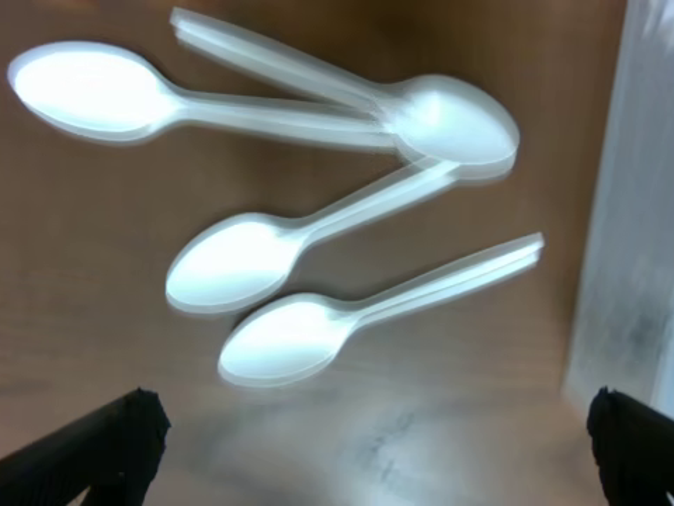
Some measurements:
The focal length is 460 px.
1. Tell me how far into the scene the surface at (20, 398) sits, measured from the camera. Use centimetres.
23.9 cm.
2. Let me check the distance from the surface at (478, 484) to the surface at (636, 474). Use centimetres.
19.5 cm.
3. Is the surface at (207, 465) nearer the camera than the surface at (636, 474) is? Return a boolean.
False
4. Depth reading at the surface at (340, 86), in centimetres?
21.5 cm.
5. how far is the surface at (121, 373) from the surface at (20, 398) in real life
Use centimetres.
5.2 cm.
